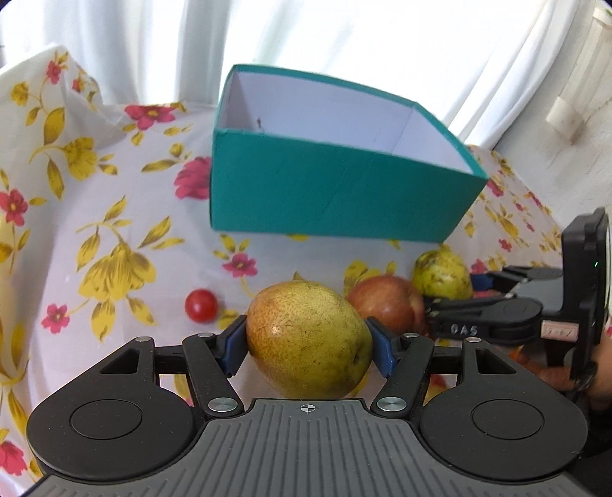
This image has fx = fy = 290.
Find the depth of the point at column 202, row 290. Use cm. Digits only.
20.5
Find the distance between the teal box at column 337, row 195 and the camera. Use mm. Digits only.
255
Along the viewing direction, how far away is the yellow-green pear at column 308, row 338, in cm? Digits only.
10.9
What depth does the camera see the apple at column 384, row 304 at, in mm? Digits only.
196
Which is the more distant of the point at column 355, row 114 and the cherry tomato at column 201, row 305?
point at column 355, row 114
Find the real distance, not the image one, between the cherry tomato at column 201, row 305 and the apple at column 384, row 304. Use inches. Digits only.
5.2
